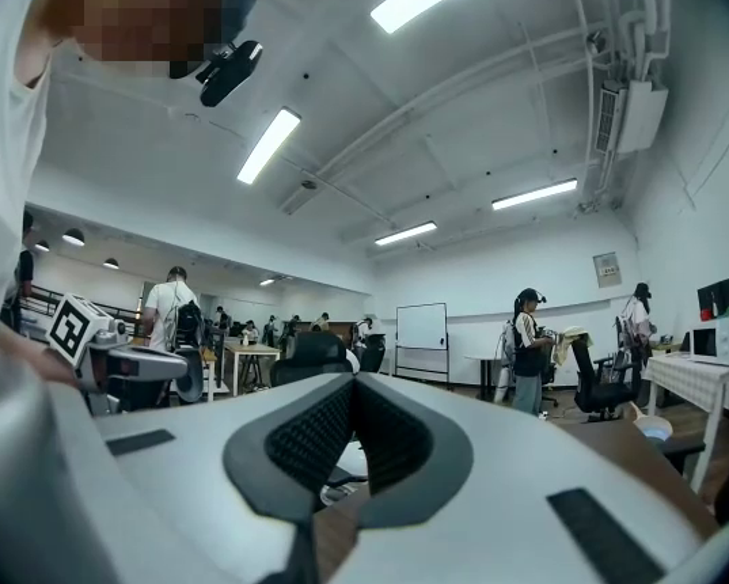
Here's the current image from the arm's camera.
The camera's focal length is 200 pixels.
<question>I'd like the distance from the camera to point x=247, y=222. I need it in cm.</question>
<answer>roughly 330.4 cm</answer>
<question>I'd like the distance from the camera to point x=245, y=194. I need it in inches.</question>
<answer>roughly 127.8 in</answer>
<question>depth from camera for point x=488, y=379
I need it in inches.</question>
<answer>roughly 132.7 in</answer>
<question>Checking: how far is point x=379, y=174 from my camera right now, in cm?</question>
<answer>roughly 299.7 cm</answer>
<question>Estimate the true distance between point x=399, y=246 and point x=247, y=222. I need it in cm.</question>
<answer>roughly 349.5 cm</answer>
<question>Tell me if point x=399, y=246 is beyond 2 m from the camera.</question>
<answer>yes</answer>
